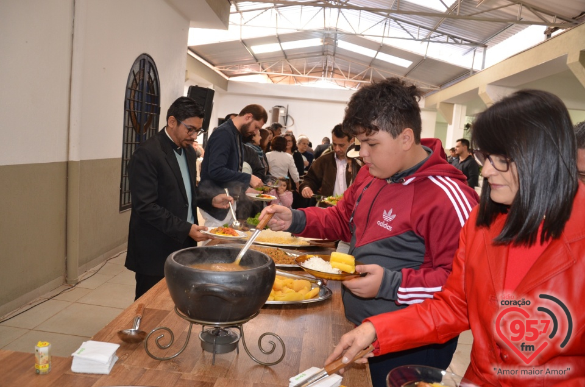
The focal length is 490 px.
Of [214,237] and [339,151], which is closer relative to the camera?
[214,237]

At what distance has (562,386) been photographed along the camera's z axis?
41.0 inches

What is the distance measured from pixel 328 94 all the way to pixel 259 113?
45.5ft

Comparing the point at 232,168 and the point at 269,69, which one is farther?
the point at 269,69

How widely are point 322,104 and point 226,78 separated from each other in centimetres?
364

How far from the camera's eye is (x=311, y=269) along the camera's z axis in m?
1.61

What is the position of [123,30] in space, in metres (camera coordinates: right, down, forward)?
(-1.92, -1.84, 5.50)

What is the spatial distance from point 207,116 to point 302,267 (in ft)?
22.0

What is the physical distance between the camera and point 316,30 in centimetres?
1168

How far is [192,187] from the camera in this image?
3168mm

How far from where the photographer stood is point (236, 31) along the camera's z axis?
1195cm

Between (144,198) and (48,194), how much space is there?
190 cm

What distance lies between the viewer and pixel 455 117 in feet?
49.8

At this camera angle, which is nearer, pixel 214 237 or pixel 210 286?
pixel 210 286

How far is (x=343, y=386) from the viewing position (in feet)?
3.84

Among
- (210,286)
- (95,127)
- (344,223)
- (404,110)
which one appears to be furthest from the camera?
(95,127)

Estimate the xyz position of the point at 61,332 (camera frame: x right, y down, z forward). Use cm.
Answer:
(-165, 99, 346)

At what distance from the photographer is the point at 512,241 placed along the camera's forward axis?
1135 mm

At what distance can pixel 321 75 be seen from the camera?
1841cm

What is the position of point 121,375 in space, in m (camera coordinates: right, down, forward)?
(-0.41, 0.44, 1.16)

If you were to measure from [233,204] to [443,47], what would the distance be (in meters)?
9.81

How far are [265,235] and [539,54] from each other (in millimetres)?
7695

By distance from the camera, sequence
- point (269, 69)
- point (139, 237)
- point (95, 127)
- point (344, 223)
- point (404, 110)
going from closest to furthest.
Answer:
point (404, 110) → point (344, 223) → point (139, 237) → point (95, 127) → point (269, 69)
